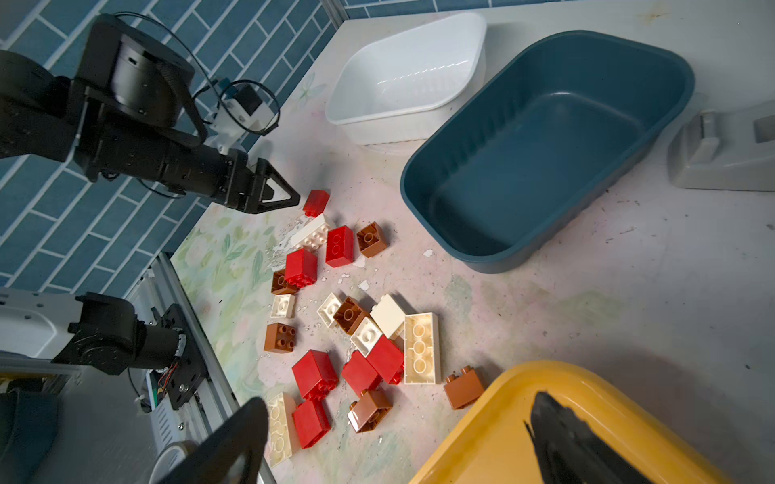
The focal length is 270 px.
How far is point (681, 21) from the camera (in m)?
0.31
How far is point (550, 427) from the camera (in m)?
0.08
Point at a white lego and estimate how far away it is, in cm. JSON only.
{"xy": [421, 338], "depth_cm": 28.1}
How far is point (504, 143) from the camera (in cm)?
34.1
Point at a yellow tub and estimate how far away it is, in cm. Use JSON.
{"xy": [485, 452], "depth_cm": 23.1}
